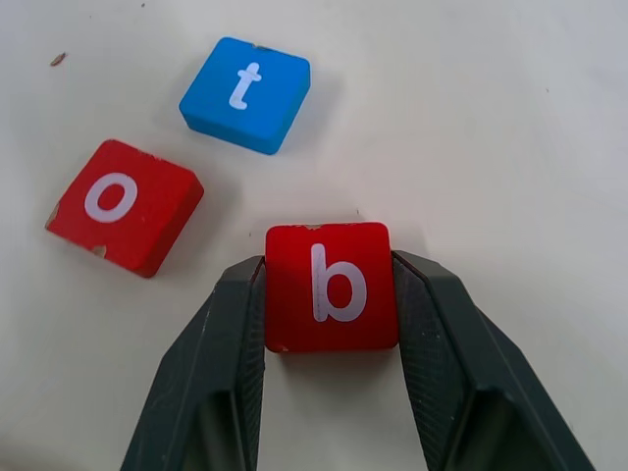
Prompt: Who's closer to the camera, point column 54, row 56 or point column 287, row 388?
Response: Point column 287, row 388

Prompt: Hey, which is nearer the camera, point column 69, row 233 or point column 540, row 87?
Response: Point column 69, row 233

Prompt: Distance of point column 111, row 147 from the lens? Round it. Spell it out.
Response: Eleven centimetres

Prompt: What's the length of the vector from point column 69, row 233 to point column 54, row 56? Round it. Spell it out.
Response: Nine centimetres

Prompt: Is point column 125, row 186 nearer than 5 centimetres to the camera or not?
Response: No

Prompt: How far is point column 540, row 87 away from point column 125, row 186? Round it. Spell it out.
Response: Thirteen centimetres

